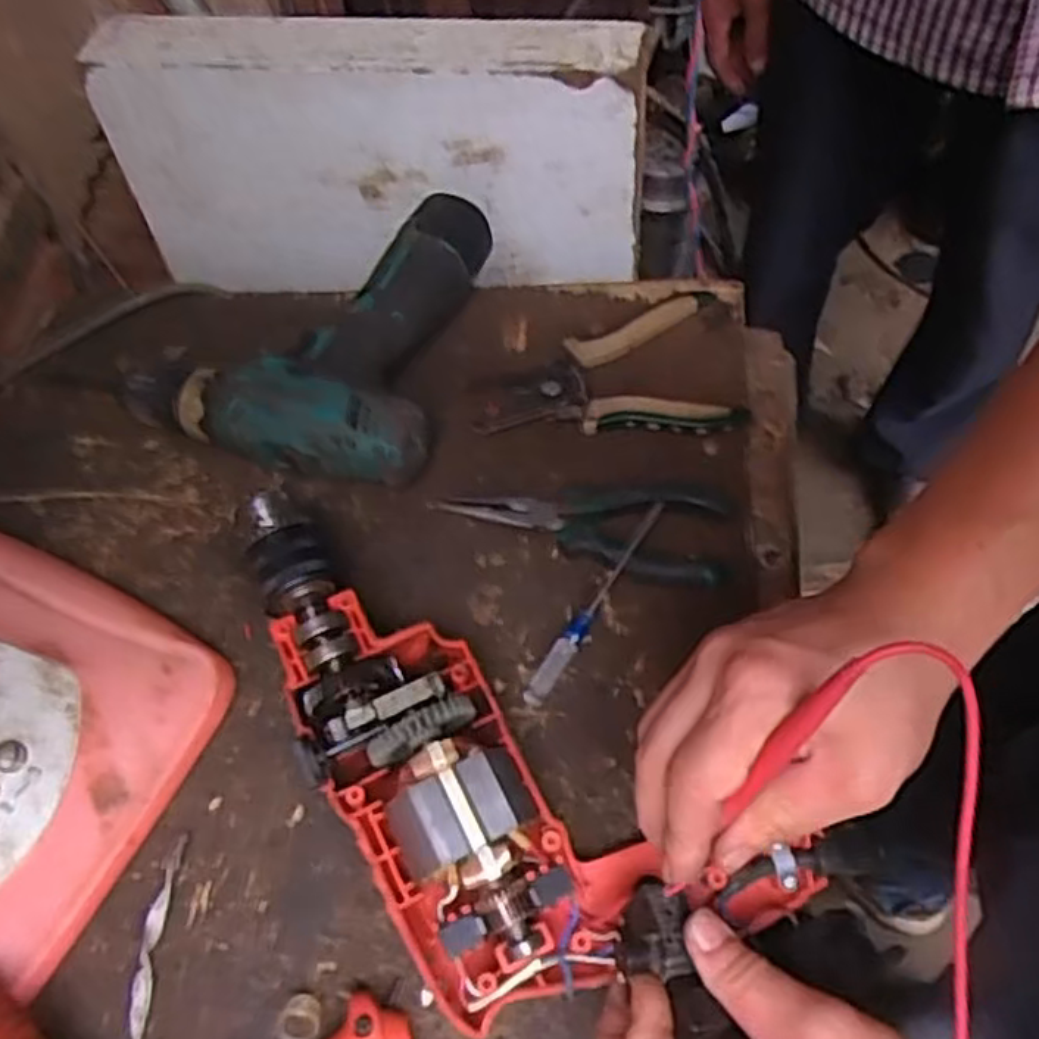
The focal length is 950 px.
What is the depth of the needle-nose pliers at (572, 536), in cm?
52.2
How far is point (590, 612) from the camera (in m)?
0.491
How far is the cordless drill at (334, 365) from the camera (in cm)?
58.2
